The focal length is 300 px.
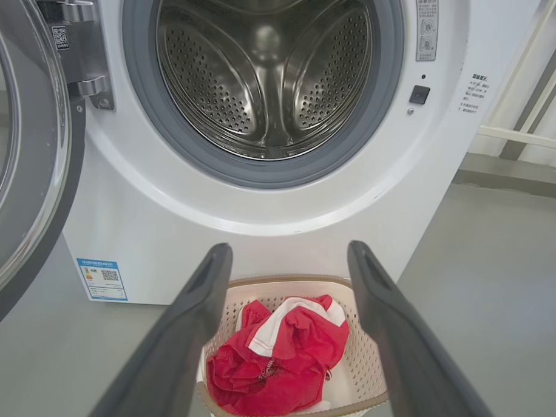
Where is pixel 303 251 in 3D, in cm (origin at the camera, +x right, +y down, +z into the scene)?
(4.5, 7.6, 51.7)

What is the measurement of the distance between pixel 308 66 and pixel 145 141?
0.42m

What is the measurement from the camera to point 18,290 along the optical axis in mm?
268

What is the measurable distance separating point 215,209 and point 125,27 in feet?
0.87

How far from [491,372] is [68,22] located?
909 mm

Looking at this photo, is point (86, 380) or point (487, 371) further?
point (487, 371)

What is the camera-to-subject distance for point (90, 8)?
324 mm

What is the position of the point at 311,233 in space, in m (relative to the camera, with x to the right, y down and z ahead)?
(0.056, 0.043, 0.493)

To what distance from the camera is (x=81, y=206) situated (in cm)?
44.9

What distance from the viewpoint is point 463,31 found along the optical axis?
1.119 ft

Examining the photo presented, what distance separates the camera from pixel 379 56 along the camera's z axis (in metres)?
0.38

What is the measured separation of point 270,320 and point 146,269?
0.25 metres

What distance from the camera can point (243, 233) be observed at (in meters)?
0.51

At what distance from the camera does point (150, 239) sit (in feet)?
1.60

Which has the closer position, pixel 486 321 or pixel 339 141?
pixel 339 141

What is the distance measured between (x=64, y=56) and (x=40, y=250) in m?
0.19

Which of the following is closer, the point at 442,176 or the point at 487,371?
the point at 442,176

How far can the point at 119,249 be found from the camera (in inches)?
19.37

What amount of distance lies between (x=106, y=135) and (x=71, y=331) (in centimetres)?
31.7

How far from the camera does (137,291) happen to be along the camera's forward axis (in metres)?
0.55

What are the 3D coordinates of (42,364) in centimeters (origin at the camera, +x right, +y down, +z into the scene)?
(-34.5, 22.8, 41.8)
